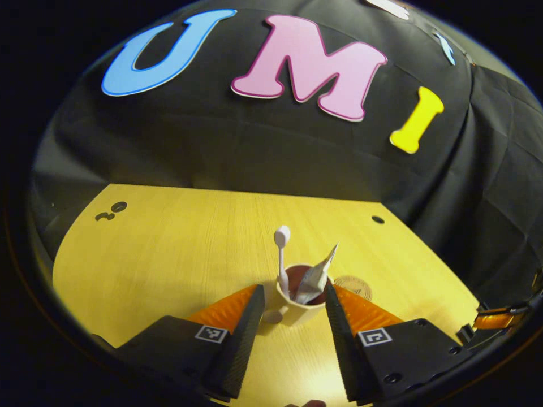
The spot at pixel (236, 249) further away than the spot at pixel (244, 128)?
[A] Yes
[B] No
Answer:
B
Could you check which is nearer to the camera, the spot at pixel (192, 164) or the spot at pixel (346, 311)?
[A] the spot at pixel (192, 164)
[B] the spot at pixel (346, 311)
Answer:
B
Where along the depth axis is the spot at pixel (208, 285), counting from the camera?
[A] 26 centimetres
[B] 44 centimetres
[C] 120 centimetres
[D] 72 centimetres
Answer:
A
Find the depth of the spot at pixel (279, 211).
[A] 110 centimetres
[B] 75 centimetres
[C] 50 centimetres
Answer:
C
